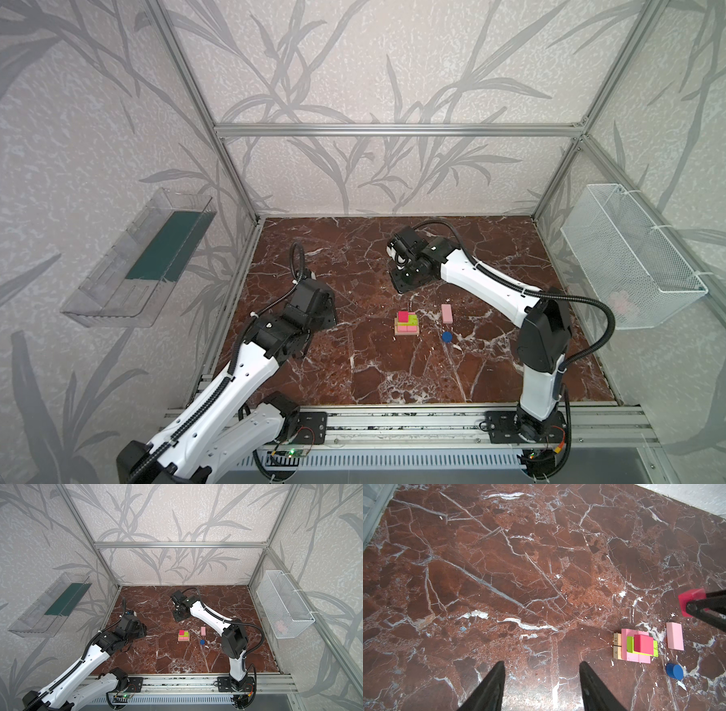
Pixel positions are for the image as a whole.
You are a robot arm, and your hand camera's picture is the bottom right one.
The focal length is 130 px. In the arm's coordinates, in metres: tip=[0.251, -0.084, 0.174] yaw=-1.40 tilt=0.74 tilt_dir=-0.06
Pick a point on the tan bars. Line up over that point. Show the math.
Tan bars: at (617, 646)
Going straight down, the gripper lands at: (524, 646)
Offset right in the picture ≈ 0.201 m
Offset up in the picture ≈ -0.003 m
Picture right, in the arm's axes = (cos(yaw), sin(yaw)) = (cos(-1.40), sin(-1.40)) = (0.170, -0.985)
Picture up, in the arm's axes = (-sin(yaw), cos(yaw)) = (0.985, 0.170)
Move = offset right × picture right + offset up × picture up = 0.201 × (0.170, -0.985) + (-0.003) × (0.985, 0.170) = (0.031, -0.198) m
Target = tip + move = (0.251, -0.084) + (0.031, -0.198) = (0.282, -0.282) m
Distance to move = √(0.031² + (-0.198)²) = 0.200 m
Lined up to begin with (within 0.02 m)? 0.200 ≥ 0.02, so no
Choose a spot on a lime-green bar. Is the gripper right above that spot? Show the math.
Lime-green bar: at (629, 644)
Going straight down, the gripper lands at: (524, 646)
Offset right in the picture ≈ 0.208 m
Offset up in the picture ≈ 0.004 m
Picture right, in the arm's axes = (cos(yaw), sin(yaw)) = (cos(-1.40), sin(-1.40)) = (0.170, -0.985)
Picture up, in the arm's axes = (-sin(yaw), cos(yaw)) = (0.985, 0.170)
Move = offset right × picture right + offset up × picture up = 0.208 × (0.170, -0.985) + 0.004 × (0.985, 0.170) = (0.039, -0.204) m
Target = tip + move = (0.251, -0.084) + (0.039, -0.204) = (0.290, -0.288) m
Distance to move = √(0.039² + (-0.204)²) = 0.208 m
Lined up (within 0.02 m)? 0.208 ≥ 0.02, so no
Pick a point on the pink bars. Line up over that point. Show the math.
Pink bars: at (638, 660)
Going straight down, the gripper lands at: (524, 646)
Offset right in the picture ≈ 0.232 m
Offset up in the picture ≈ -0.028 m
Picture right, in the arm's axes = (cos(yaw), sin(yaw)) = (cos(-1.40), sin(-1.40)) = (0.170, -0.985)
Picture up, in the arm's axes = (-sin(yaw), cos(yaw)) = (0.985, 0.170)
Move = offset right × picture right + offset up × picture up = 0.232 × (0.170, -0.985) + (-0.028) × (0.985, 0.170) = (0.012, -0.233) m
Target = tip + move = (0.251, -0.084) + (0.012, -0.233) = (0.263, -0.317) m
Distance to move = √(0.012² + (-0.233)²) = 0.233 m
Lined up to begin with (within 0.02 m)? 0.233 ≥ 0.02, so no
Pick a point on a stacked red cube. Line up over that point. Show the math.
Stacked red cube: at (644, 645)
Going straight down, the gripper lands at: (524, 646)
Offset right in the picture ≈ 0.217 m
Offset up in the picture ≈ 0.003 m
Picture right, in the arm's axes = (cos(yaw), sin(yaw)) = (cos(-1.40), sin(-1.40)) = (0.170, -0.985)
Picture up, in the arm's axes = (-sin(yaw), cos(yaw)) = (0.985, 0.170)
Move = offset right × picture right + offset up × picture up = 0.217 × (0.170, -0.985) + 0.003 × (0.985, 0.170) = (0.040, -0.213) m
Target = tip + move = (0.251, -0.084) + (0.040, -0.213) = (0.291, -0.297) m
Distance to move = √(0.040² + (-0.213)²) = 0.217 m
Lined up to begin with (within 0.02 m)? 0.217 ≥ 0.02, so no
